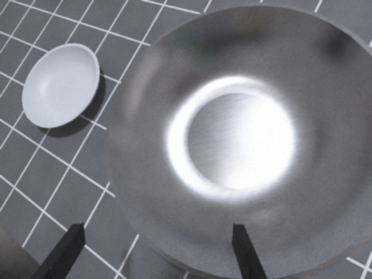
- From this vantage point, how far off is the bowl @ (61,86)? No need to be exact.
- 25 cm
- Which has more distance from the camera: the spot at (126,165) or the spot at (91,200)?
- the spot at (91,200)
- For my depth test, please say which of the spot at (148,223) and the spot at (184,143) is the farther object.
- the spot at (184,143)
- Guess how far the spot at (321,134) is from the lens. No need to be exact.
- 16 cm
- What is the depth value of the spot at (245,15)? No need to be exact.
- 17 cm
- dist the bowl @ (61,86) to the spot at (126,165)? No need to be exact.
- 14 cm
